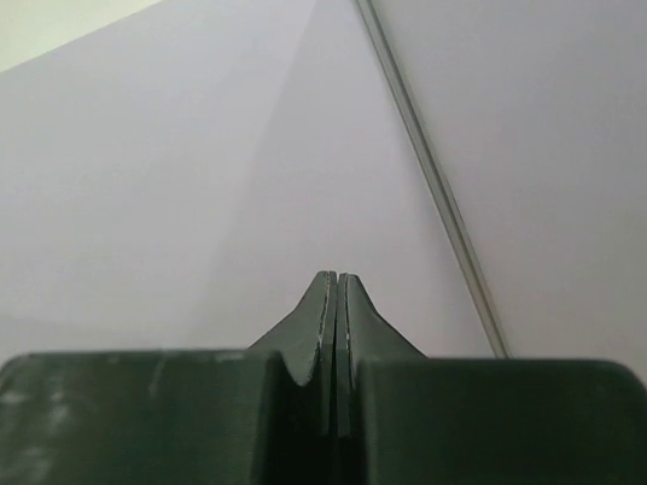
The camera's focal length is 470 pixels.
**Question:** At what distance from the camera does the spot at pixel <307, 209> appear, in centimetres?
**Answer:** ~86.2 cm.

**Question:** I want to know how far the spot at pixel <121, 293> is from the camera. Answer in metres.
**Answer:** ~0.856 m.

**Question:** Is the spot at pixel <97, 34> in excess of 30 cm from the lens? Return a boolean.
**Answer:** True

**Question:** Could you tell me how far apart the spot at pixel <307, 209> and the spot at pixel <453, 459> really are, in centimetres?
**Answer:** ~83.6 cm.

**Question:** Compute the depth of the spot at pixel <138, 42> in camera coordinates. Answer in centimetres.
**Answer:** ~75.7 cm.

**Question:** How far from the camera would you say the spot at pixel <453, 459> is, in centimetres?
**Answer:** ~3.0 cm.

